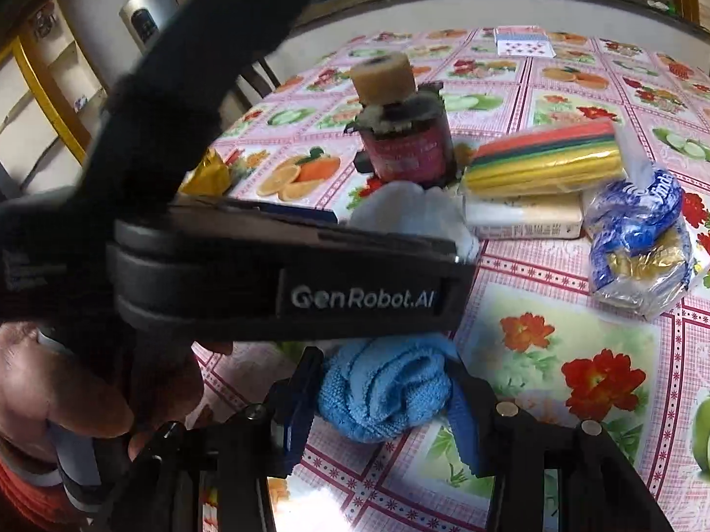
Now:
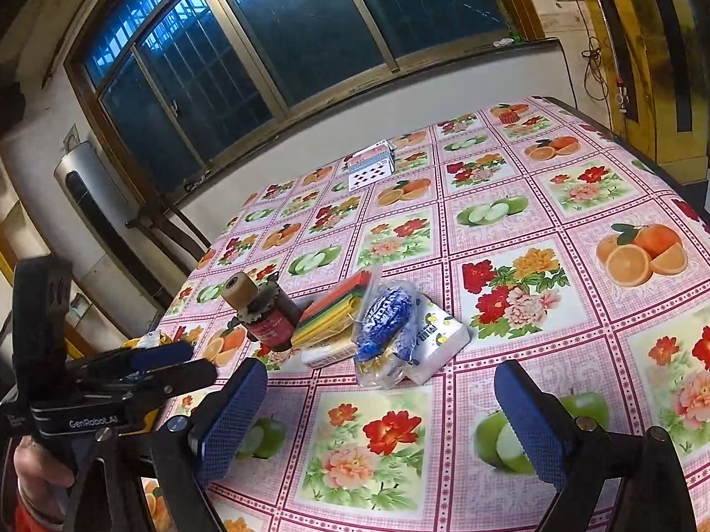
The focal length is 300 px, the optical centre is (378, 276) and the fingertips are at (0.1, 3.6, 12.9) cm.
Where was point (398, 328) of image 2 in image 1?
[672, 225]
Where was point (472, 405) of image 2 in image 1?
[698, 375]
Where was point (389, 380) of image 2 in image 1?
[654, 301]
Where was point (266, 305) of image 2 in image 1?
[425, 113]
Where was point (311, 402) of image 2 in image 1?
[467, 294]
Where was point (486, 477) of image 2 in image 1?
[691, 481]
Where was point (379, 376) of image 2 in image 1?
[640, 288]
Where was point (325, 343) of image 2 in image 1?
[514, 202]
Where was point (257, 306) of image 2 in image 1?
[405, 112]
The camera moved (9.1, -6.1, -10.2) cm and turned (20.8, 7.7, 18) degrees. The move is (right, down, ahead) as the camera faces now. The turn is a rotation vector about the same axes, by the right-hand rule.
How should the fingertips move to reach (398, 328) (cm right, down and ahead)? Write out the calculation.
Match in image 1: (672, 225)
Lens distortion: too large to triangulate
Depth ≈ 20.4 cm
Right of the camera = (x - centre x) · depth / focal length = (398 - 378) · 20.4 / 300 = 1.4 cm
Down from the camera = (y - centre y) · depth / focal length = (328 - 276) · 20.4 / 300 = 3.5 cm
From the fingertips = (right, down, depth) - fingertips = (1.4, 3.5, 20.4) - (0.1, 3.6, 12.9) = (1.3, -0.1, 7.5) cm
Is that point where the fingertips would close? no
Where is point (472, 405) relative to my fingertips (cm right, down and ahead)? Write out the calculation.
Match in image 1: (698, 375)
Lens distortion: too large to triangulate
Depth ≈ 18.1 cm
Right of the camera ≈ 6.4 cm
Down from the camera ≈ 8.6 cm
From the fingertips = (right, down, depth) - fingertips = (6.4, 8.6, 18.1) - (0.1, 3.6, 12.9) = (6.3, 5.0, 5.2) cm
Is that point where the fingertips would close? no
